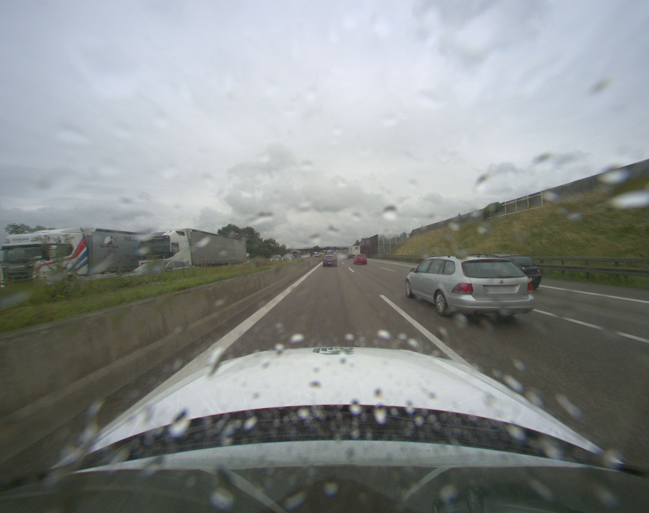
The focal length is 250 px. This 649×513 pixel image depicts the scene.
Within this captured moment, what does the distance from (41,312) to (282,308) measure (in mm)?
4788

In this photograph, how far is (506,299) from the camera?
4.08m

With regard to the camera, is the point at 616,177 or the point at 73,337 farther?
the point at 616,177

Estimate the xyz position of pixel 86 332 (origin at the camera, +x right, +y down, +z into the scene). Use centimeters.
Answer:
(-254, 80, 275)

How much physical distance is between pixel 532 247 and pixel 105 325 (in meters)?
27.6

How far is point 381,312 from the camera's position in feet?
21.5

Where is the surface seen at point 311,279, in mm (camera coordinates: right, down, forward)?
(-755, 1371, 15278)

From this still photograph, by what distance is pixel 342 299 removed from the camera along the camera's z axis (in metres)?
8.20

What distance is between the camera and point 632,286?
10027 millimetres

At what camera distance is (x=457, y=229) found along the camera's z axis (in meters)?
46.4

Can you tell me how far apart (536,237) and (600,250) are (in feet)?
22.6

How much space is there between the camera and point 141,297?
397 centimetres

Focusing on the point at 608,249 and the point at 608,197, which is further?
the point at 608,197

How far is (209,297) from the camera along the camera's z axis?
550 cm

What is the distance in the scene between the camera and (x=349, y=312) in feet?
21.5

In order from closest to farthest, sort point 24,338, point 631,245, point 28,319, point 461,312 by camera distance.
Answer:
1. point 24,338
2. point 28,319
3. point 461,312
4. point 631,245

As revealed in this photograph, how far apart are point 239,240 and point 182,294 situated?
95.0 ft

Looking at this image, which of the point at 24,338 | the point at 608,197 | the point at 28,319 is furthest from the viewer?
the point at 608,197

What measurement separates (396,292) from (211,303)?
22.0ft

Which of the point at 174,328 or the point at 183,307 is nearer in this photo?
the point at 174,328

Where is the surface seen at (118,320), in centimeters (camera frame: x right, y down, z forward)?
(-255, 78, 319)

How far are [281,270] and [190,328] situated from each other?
8629 mm

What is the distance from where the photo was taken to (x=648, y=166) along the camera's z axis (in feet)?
62.3
